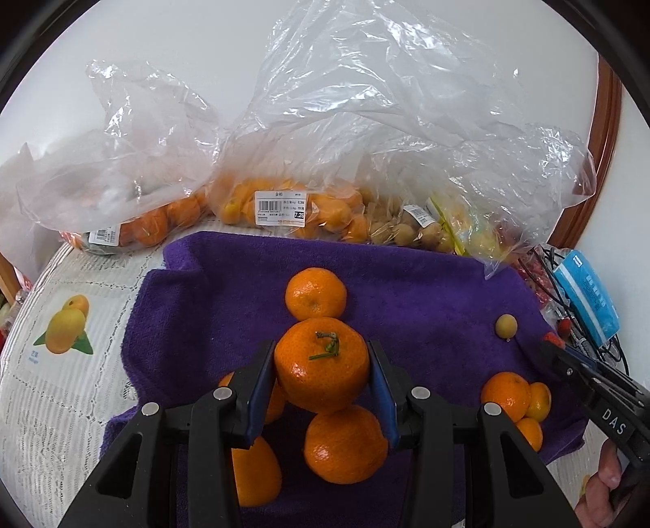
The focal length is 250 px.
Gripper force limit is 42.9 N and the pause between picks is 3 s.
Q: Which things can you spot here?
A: Citrus fruits, purple towel, plastic bags, labels, black gripper, blue-and-white packet, cables, part of a hand
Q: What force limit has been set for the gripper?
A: The gripper force limit is set to 42.9 N.
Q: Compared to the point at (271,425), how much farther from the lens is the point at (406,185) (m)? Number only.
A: 0.118
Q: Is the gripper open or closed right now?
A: Open, around an orange fruit
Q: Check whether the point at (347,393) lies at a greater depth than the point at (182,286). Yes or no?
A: no
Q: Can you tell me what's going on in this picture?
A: A black two-fingered gripper reaches over a purple towel scattered with orange citrus fruit, with clear plastic bags of more fruit lying behind it.
